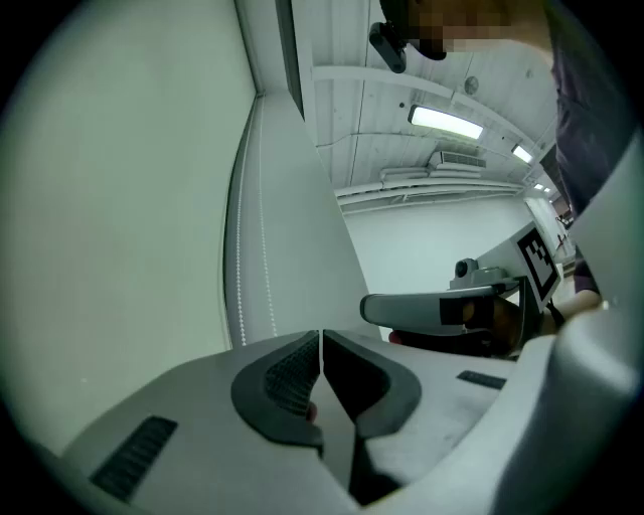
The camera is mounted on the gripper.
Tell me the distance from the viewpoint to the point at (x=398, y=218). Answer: Roughly 2.08 m from the viewpoint.
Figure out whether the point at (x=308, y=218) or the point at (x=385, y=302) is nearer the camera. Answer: That's the point at (x=385, y=302).
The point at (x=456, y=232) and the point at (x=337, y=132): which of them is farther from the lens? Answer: The point at (x=456, y=232) is deeper.
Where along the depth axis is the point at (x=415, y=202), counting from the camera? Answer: Its depth is about 1.99 m.
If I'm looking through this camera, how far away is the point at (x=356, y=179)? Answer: About 1.92 m.
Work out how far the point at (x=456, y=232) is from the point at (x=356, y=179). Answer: I'd say 1.83 m.
